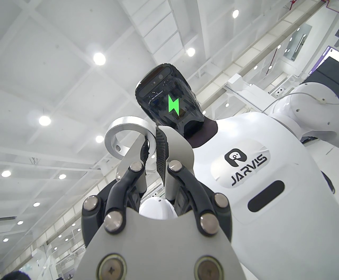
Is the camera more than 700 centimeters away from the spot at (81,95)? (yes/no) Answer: no
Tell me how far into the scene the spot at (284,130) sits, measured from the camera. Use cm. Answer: 22.1 centimeters
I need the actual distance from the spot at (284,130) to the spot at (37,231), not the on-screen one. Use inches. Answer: 361.8 inches
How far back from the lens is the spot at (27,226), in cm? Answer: 511.5 centimeters
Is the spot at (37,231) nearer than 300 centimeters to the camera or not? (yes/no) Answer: no
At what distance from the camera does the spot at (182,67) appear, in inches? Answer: 173.3 inches
